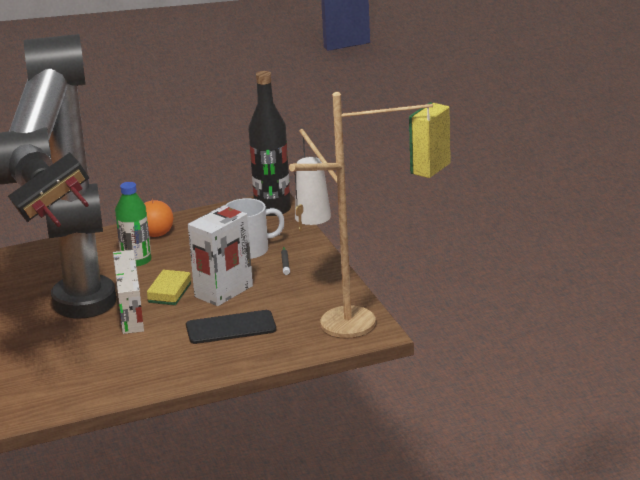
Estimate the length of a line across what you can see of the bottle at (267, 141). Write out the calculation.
True size ≈ 29.2 cm
Edge pixels: (263, 71), (272, 208)
Size in the image = √((272 - 263)² + (208 - 71)²) = 137 px
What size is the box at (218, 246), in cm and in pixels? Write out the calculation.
True size ≈ 17.6 cm
Edge pixels: (216, 209), (223, 301)
Size in the image = √((223 - 216)² + (301 - 209)²) = 92 px
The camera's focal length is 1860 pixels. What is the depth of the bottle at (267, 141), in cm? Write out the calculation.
Distance from the camera = focal length · true size / size in the image = 1860 · 29.2 / 137 = 396.4 cm
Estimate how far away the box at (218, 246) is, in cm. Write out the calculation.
Distance from the camera = focal length · true size / size in the image = 1860 · 17.6 / 92 = 355.8 cm
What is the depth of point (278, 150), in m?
3.756
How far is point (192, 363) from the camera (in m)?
3.319
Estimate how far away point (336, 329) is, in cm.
337.2
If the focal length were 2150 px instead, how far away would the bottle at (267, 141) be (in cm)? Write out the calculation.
Distance from the camera = focal length · true size / size in the image = 2150 · 29.2 / 137 = 458.2 cm
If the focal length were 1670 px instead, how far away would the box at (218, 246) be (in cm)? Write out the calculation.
Distance from the camera = focal length · true size / size in the image = 1670 · 17.6 / 92 = 319.5 cm
